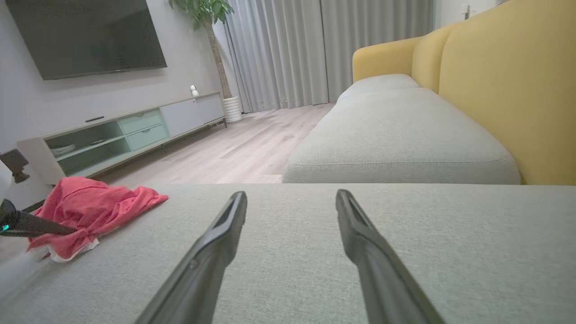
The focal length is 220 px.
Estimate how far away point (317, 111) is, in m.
3.100
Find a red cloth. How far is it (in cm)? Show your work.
Position in the image: (91, 206)
Edge pixels: (70, 177), (104, 233)
Span in pixels = √((104 − 70)² + (233 − 177)²) = 66 px
Physical span ≈ 11.0 cm
Depth = focal length × physical span / span in pixels = 220 × 11.0 / 66 = 36.7 cm
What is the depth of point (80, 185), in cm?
35.3
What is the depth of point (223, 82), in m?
3.366
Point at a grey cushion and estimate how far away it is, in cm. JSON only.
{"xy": [480, 237], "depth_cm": 22.1}
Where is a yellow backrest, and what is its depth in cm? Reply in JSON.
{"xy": [509, 56], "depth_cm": 53.8}
